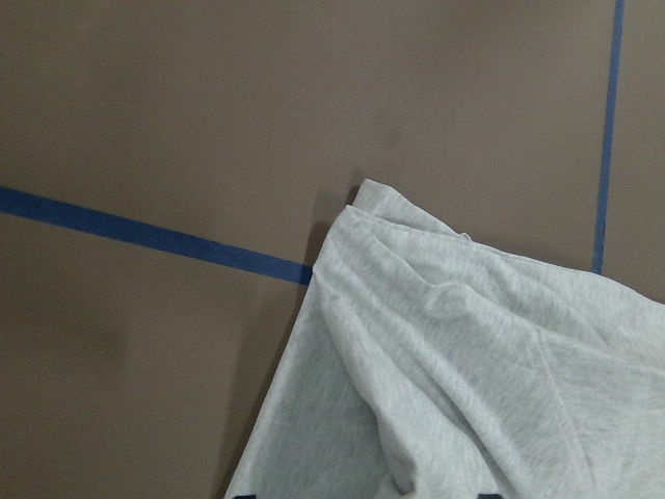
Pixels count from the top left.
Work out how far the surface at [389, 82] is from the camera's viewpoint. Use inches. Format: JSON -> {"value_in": 10.7}
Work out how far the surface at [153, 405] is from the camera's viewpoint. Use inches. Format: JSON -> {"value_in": 8.1}
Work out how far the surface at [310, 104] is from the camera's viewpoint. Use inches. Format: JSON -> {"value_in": 9.8}
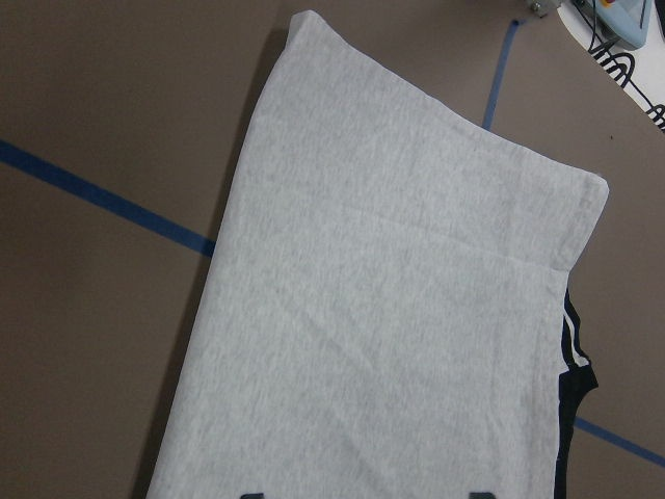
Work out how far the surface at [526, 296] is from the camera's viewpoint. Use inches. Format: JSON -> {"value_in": 17.3}
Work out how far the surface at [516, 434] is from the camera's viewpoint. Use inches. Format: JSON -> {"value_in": 16.1}
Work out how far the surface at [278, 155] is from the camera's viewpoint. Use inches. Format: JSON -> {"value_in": 12.7}
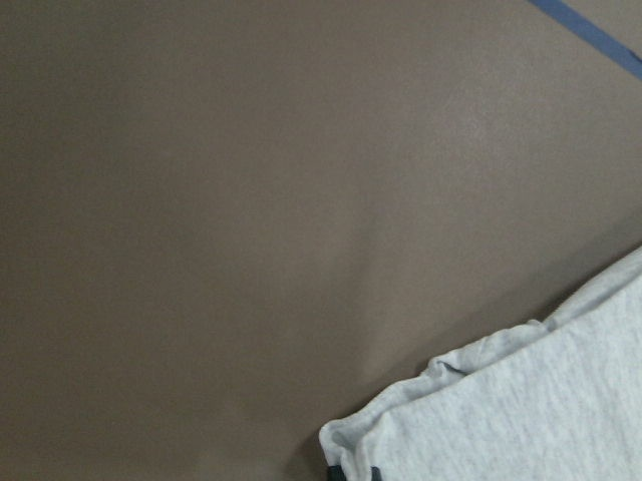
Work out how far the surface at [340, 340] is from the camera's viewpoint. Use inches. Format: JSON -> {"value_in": 6.9}
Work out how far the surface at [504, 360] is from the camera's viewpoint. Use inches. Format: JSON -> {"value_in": 7.4}
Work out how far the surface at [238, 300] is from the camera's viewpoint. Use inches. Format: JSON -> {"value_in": 6.6}
